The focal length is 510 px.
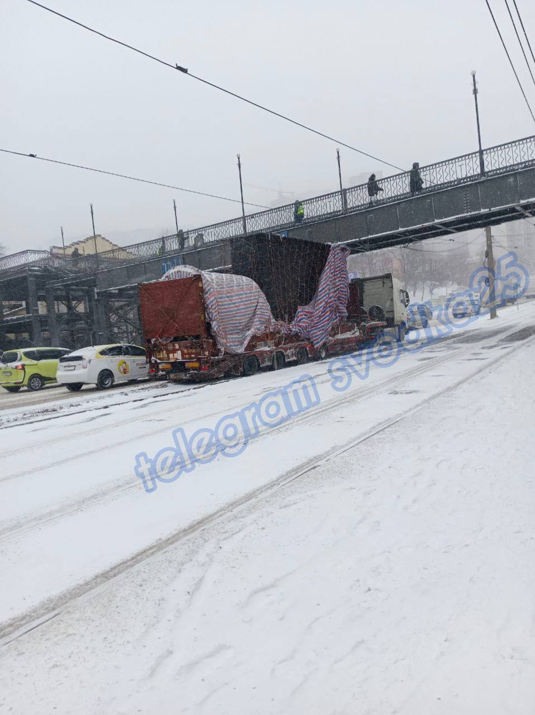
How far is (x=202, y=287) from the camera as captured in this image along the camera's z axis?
50.3ft

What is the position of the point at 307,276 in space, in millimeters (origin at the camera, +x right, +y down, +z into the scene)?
(1534, -3078, 19375)

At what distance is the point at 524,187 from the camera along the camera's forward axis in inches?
765

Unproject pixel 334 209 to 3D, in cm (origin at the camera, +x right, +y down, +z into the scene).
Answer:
(318, -706, 2436)

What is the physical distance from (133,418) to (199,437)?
270cm

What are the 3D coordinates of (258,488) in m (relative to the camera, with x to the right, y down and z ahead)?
(-0.10, 1.35, 5.28)

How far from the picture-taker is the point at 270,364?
17.6 m

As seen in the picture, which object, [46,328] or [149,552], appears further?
[46,328]

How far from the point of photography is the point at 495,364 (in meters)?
13.0

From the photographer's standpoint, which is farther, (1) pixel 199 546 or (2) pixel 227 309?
(2) pixel 227 309

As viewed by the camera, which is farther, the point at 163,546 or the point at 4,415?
the point at 4,415

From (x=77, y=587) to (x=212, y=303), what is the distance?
1220 centimetres

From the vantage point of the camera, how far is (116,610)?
3232 mm

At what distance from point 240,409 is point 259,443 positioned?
8.86 feet

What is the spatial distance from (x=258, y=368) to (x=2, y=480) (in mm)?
11571

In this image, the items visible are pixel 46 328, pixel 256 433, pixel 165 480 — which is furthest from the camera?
pixel 46 328

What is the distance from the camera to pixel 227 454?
6676mm

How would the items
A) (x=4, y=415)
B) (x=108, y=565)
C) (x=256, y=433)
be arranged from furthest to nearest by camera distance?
(x=4, y=415), (x=256, y=433), (x=108, y=565)

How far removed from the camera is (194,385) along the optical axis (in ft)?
50.6

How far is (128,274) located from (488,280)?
26.4 metres

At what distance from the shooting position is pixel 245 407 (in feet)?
32.7

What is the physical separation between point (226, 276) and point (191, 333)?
2175 mm

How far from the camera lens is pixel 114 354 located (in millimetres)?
16891
